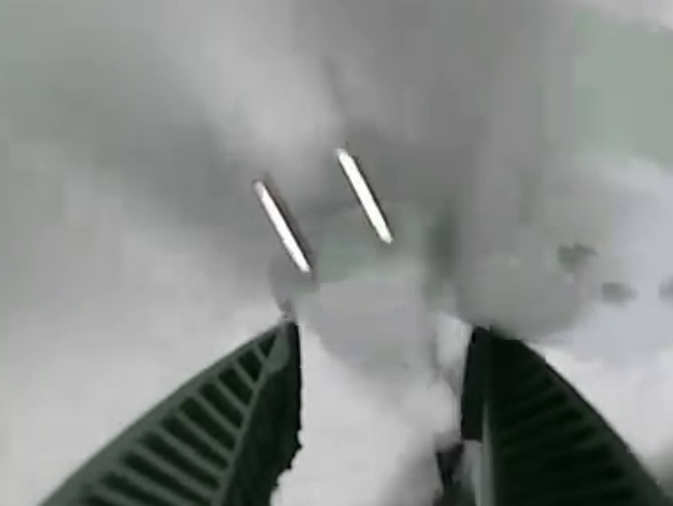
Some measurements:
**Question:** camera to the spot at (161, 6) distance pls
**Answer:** 3.5 in

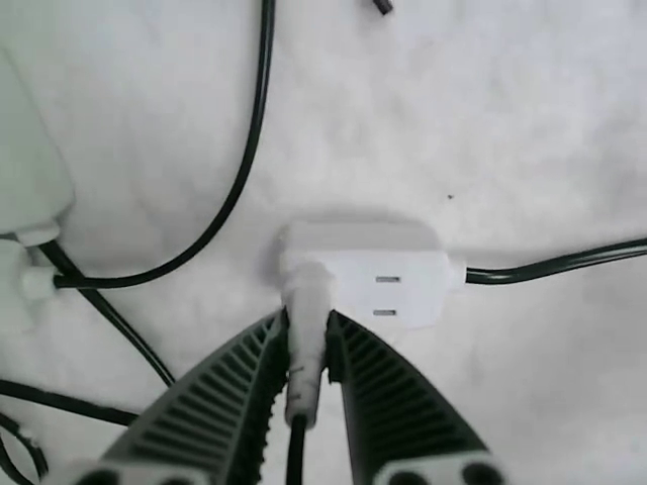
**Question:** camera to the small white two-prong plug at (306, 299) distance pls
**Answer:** 4.9 in

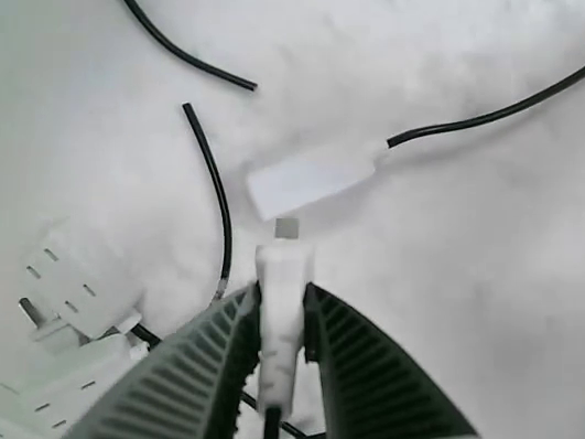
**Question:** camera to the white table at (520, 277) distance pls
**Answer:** 8.5 in

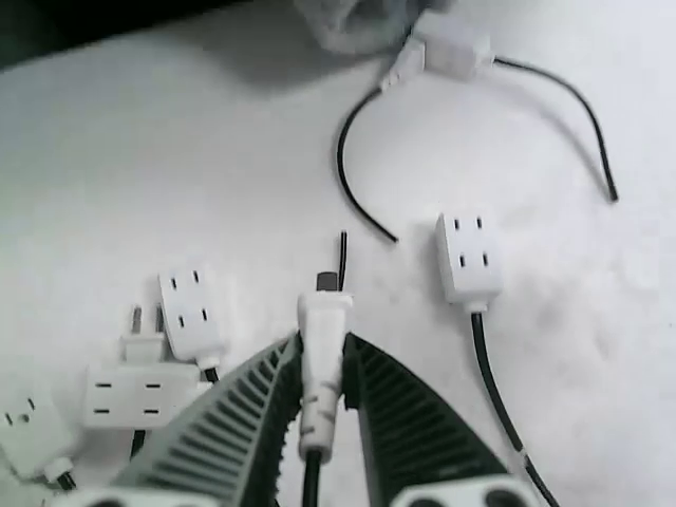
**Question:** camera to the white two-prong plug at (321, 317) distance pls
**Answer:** 5.0 in

